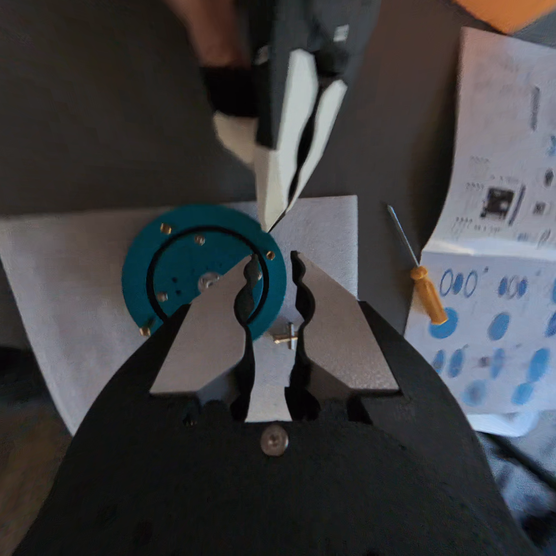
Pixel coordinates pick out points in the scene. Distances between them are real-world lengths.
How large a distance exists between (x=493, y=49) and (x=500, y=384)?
38.3cm

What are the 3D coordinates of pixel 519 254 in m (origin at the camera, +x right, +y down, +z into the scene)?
(0.287, -0.028, 0.277)

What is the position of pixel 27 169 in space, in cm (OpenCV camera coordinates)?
(-17.4, -7.5, 16.2)

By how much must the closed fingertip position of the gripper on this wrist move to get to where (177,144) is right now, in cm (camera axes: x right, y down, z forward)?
(-7.6, -9.0, 2.7)

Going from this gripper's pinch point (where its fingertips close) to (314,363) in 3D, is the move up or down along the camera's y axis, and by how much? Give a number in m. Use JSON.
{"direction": "down", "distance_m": 0.039}

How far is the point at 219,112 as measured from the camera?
133 millimetres

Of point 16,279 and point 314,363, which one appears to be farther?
point 16,279

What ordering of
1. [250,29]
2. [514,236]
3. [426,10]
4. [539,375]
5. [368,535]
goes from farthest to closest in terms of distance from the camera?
[539,375], [514,236], [426,10], [250,29], [368,535]

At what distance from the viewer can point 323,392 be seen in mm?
70

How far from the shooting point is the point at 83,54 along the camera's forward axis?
157 millimetres

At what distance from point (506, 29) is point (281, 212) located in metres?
0.284

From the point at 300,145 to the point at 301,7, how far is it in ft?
0.206

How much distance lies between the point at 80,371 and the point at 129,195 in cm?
15.1

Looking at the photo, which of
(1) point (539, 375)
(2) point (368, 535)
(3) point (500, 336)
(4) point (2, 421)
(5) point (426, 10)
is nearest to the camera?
(2) point (368, 535)

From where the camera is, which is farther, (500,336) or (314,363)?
(500,336)

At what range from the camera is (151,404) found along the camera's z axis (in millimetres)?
61

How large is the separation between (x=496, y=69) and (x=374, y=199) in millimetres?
166

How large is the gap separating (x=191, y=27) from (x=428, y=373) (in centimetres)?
17.5

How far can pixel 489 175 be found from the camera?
0.231 metres

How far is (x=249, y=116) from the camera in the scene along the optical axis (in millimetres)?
131

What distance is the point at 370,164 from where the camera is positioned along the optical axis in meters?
0.220

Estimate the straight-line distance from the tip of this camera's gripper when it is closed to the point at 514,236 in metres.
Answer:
0.288

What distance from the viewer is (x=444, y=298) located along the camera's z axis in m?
0.270

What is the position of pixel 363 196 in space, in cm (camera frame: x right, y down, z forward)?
(8.3, -7.8, 22.5)

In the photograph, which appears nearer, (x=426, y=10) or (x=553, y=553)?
(x=426, y=10)

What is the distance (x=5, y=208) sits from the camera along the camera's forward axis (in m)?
0.163

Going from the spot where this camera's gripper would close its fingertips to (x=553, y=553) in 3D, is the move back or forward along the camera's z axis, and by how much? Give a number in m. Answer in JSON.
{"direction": "forward", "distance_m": 0.881}
